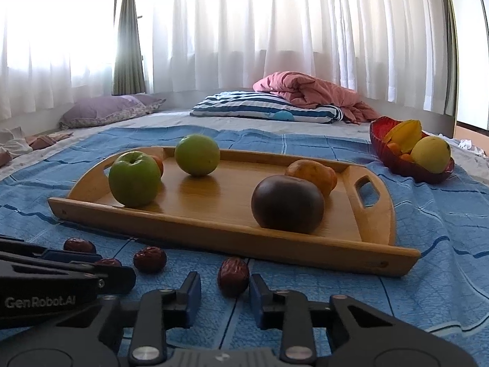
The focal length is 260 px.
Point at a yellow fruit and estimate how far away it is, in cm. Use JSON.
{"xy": [430, 153], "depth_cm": 36.3}
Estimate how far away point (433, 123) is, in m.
1.256
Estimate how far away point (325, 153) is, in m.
0.497
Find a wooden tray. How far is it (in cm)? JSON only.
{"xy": [200, 199], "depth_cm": 29.0}
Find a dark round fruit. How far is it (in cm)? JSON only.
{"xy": [289, 204], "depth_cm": 19.8}
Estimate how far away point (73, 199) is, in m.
0.267
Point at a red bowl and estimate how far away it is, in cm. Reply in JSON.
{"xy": [379, 128], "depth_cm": 49.1}
